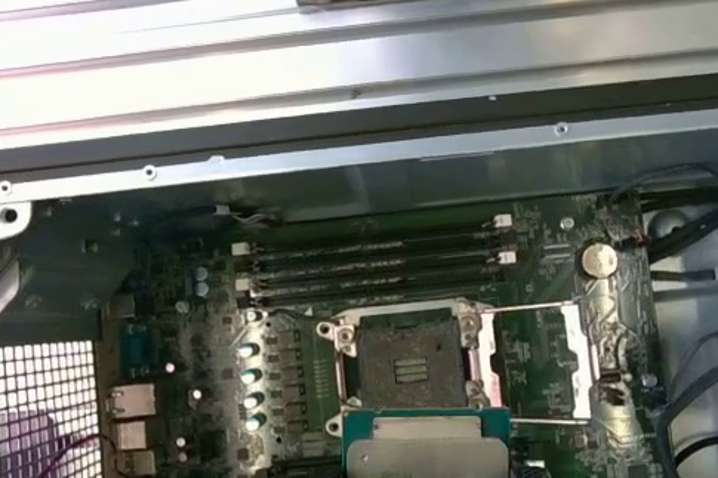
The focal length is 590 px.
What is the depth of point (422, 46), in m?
0.374
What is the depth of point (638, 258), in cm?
33.9
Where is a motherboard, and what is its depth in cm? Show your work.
Pixel: (267, 329)
Edge pixels: (120, 373), (658, 373)
Span in the image = 658 − 120 = 538 px
Physical span ≈ 30.4 cm
Distance from the camera = focal length × physical span ÷ span in the image = 590 × 30.4 ÷ 538 = 33.3 cm
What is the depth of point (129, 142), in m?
0.197
